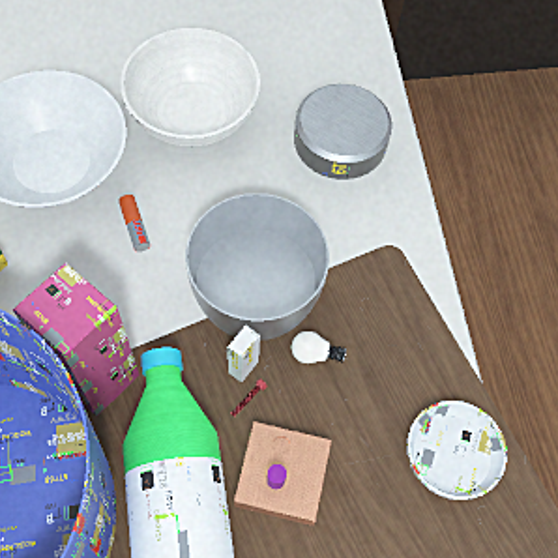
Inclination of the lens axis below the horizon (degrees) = 64
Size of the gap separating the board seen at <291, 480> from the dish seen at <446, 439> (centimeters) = 6
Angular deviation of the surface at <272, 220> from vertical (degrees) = 8
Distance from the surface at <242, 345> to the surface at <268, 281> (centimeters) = 9
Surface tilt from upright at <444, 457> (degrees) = 90
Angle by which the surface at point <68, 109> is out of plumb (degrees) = 47
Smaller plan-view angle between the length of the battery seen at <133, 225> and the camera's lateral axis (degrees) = 70
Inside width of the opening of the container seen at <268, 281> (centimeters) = 11
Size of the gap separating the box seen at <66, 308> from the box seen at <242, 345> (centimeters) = 7
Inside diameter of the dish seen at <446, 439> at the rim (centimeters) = 7
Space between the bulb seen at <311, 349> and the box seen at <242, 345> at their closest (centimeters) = 3
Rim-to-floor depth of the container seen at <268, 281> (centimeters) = 5
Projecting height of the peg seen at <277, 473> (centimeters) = 2
